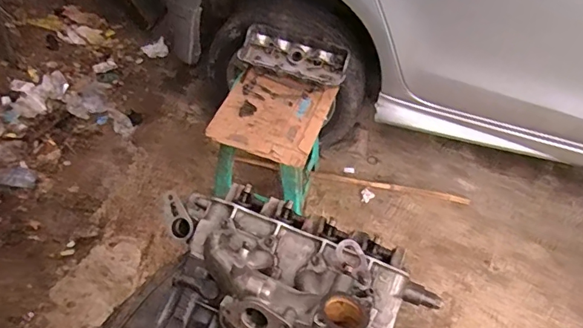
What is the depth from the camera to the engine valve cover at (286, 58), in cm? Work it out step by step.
Opposite edges: (243, 41), (346, 70)
Actual size parallel to the image plane ≈ 32.5 cm
Size in pixels = sqrt((346 - 243)^2 + (70 - 41)^2) = 107 px
Focal length ≈ 470 px
Distance from the camera = focal length * actual size / size in pixels = 470 * 32.5 / 107 = 142.8 cm
